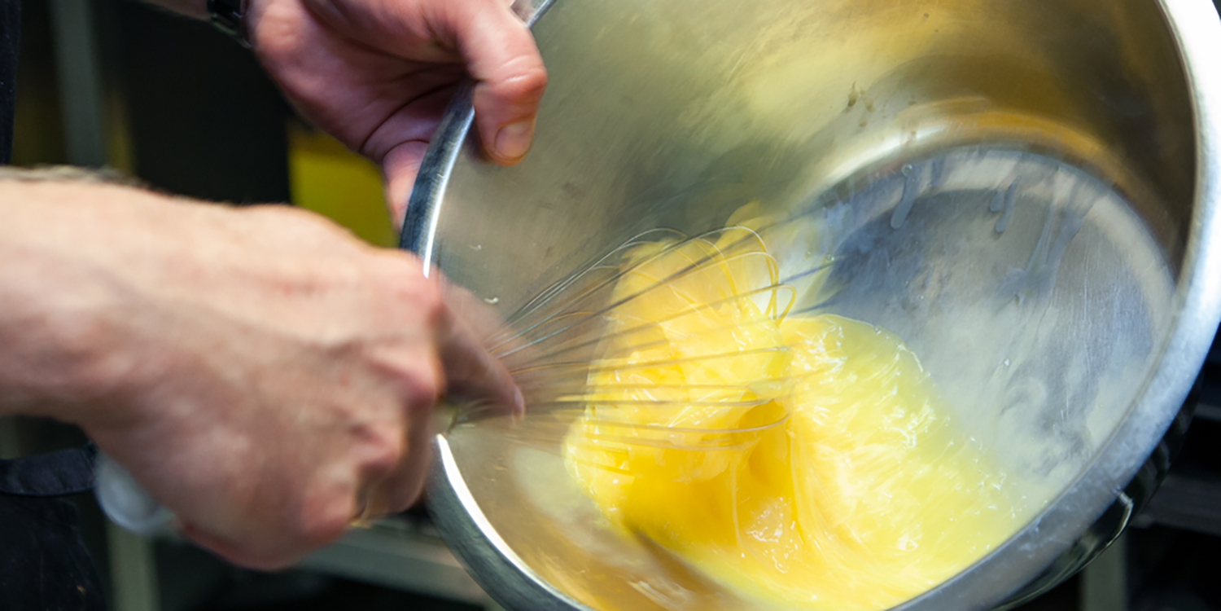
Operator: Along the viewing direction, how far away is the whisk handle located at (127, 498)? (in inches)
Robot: 13.7 in
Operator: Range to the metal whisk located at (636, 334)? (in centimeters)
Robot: 58.1 cm
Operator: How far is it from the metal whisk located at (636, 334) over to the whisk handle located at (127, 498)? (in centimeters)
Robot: 29.3 cm
